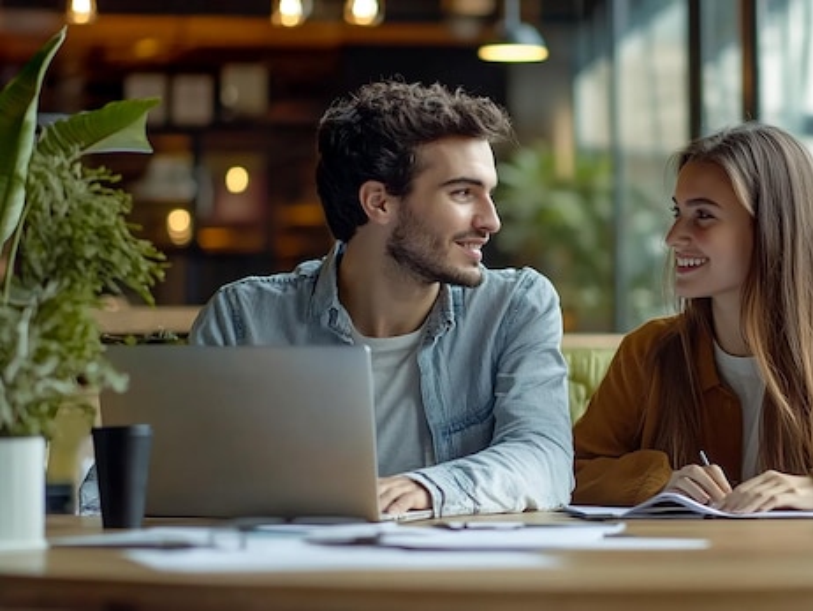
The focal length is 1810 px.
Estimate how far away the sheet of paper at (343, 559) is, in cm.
162.4
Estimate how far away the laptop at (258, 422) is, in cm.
209.8
